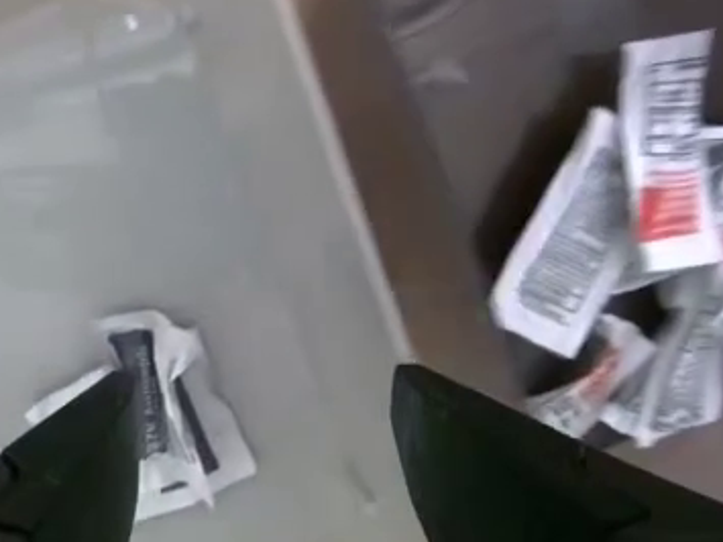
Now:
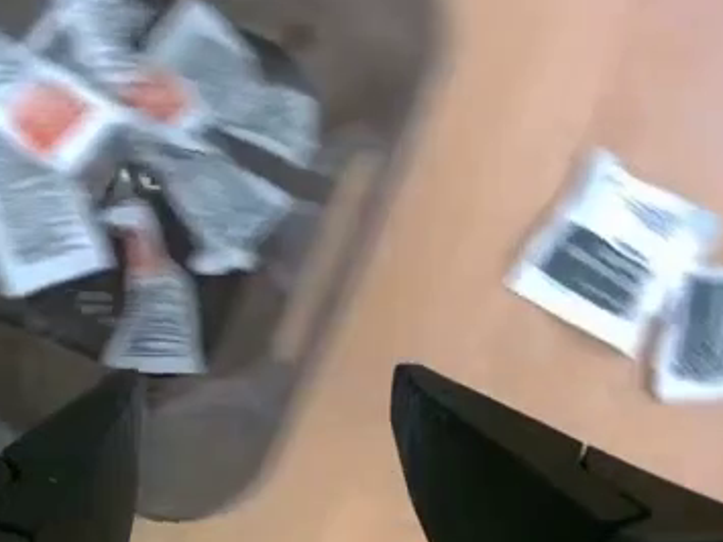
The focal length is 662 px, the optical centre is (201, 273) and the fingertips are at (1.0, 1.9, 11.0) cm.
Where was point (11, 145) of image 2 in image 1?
[628, 197]
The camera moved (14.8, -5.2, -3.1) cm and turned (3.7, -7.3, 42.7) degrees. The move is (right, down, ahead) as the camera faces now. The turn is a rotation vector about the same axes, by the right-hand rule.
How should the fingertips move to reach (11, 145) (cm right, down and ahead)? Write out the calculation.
Match in image 1: (628, 197)
Lens distortion: small
With the camera's turn undone = (628, 197) rotated by (-3.7, 7.3, -42.7) degrees = (574, -85)
Parallax in x = 574 − 11 = 563 px
Pixels from centre = 574 − 201 = 373 px
Depth = (focal length × move right − pixels from centre × move ahead) ÷ parallax = (662 × 14.8 − 373 × (-3.1)) ÷ 563 = (9797.6 − (-1156.3)) ÷ 563 = 10953.9 ÷ 563 = 19.5 cm
Right of the camera = (x − centre x) × depth ÷ focal length = (11 − 201) × 19.5 ÷ 662 = -5.6 cm
Down from the camera = (y − centre y) × depth ÷ focal length = (145 − 273) × 19.5 ÷ 662 = -3.8 cm
From the fingertips = (right, down, depth) − fingertips = (-5.6, -3.8, 19.5) − (1.0, 1.9, 11.0) = (-6.6, -5.7, 8.5) cm
Between the fingers? no
